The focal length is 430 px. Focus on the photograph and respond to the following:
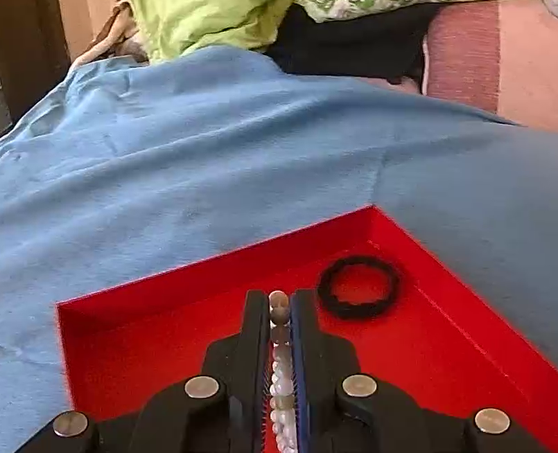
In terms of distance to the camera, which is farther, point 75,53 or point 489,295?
point 75,53

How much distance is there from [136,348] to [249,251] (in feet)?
0.320

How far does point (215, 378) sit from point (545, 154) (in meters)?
0.511

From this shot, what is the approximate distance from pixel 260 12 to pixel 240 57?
0.086 m

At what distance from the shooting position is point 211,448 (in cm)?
7.0

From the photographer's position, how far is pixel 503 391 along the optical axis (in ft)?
0.722

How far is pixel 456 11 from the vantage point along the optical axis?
52.5 cm

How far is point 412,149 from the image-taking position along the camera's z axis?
0.447 m

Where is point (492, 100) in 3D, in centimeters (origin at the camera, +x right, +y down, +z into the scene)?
(30.9, -17.8, 54.0)

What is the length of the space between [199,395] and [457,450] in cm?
5.0

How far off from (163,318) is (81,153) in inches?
10.39

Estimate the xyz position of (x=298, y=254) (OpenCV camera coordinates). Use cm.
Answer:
(1.4, 2.0, 30.3)

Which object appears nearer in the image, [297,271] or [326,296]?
[326,296]

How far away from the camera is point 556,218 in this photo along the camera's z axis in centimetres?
34.9

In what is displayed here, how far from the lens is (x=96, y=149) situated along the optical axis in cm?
43.9

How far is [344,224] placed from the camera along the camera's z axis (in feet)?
1.020

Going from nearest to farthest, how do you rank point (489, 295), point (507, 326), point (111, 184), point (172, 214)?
point (507, 326) < point (489, 295) < point (172, 214) < point (111, 184)

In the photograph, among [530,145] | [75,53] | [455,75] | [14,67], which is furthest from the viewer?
[75,53]

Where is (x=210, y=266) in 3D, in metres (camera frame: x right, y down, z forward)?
(-0.044, 0.026, 0.273)

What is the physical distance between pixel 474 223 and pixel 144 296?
0.914 feet

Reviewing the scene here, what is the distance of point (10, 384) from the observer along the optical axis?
0.222 metres

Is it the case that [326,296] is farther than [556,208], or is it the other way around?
[556,208]

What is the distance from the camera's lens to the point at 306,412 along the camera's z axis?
0.254 ft
